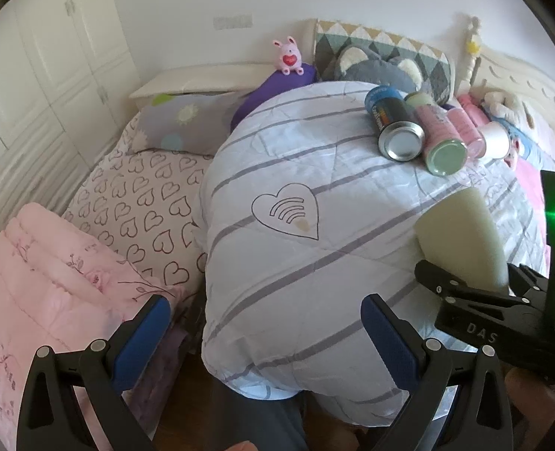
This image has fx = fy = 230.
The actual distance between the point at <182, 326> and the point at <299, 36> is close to 54 inches.
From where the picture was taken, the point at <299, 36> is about 35 inches away.
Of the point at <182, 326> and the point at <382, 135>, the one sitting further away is the point at <182, 326>.
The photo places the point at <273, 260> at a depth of 8 inches.
